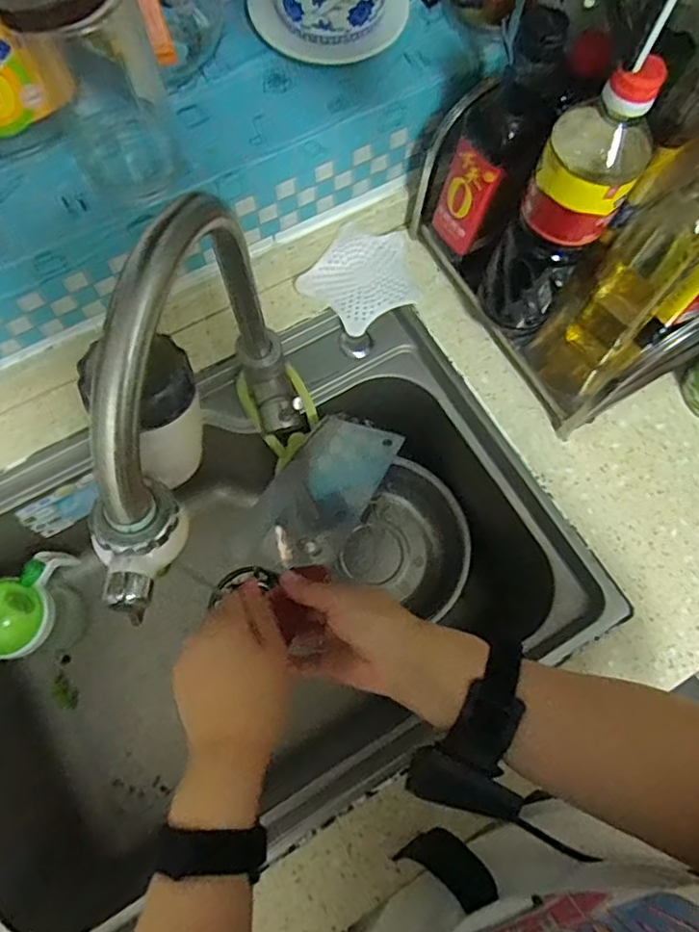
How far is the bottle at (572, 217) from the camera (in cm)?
51.4
